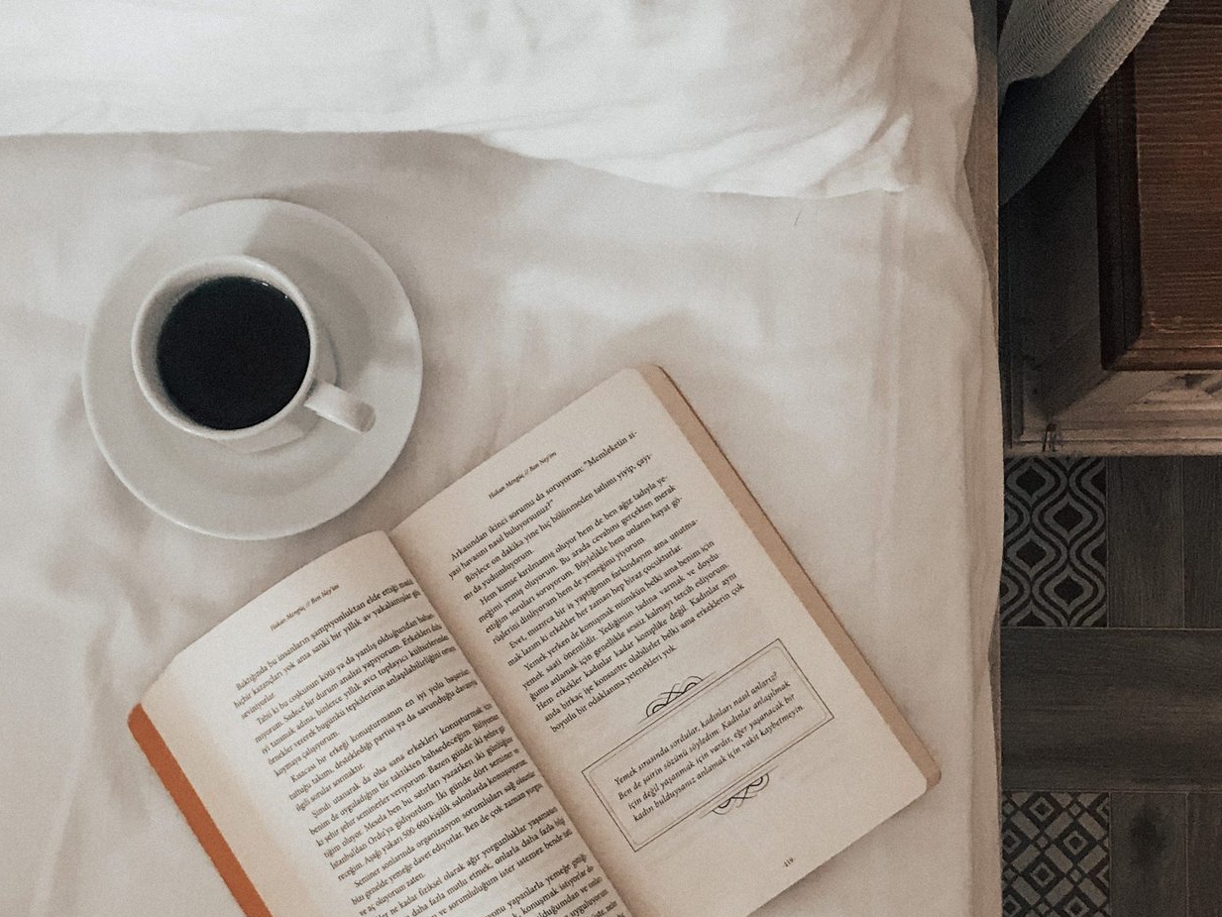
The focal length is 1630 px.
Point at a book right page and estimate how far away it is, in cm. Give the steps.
Location: (662, 660)
Opposite edges: (519, 441), (805, 869)
Size in the image = sqrt((805 - 519)^2 + (869 - 441)^2) = 515 px
Physical size: about 20.4 cm
Depth = focal length * physical size / size in the image = 1630 * 20.4 / 515 = 64.6 cm
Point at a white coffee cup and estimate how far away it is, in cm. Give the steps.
Location: (311, 381)
Opposite edges: (144, 301), (366, 432)
Size in the image = sqrt((366 - 144)^2 + (432 - 301)^2) = 258 px
Physical size: about 10.0 cm
Depth = focal length * physical size / size in the image = 1630 * 10.0 / 258 = 63.2 cm
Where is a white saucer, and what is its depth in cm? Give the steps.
Location: (294, 465)
Opposite edges: (161, 513), (364, 240)
Size in the image = sqrt((364 - 161)^2 + (513 - 240)^2) = 340 px
Physical size: about 13.9 cm
Depth = focal length * physical size / size in the image = 1630 * 13.9 / 340 = 66.6 cm
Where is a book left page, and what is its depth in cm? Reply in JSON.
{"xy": [393, 833], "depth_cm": 64.3}
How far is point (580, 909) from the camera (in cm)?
62.9
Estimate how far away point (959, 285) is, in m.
0.653
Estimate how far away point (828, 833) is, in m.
0.634
